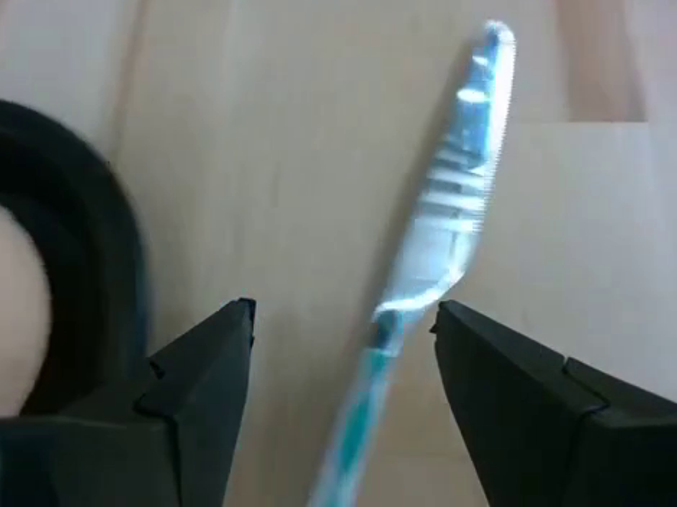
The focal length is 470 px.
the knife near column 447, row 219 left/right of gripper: right
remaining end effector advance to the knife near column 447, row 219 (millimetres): 33
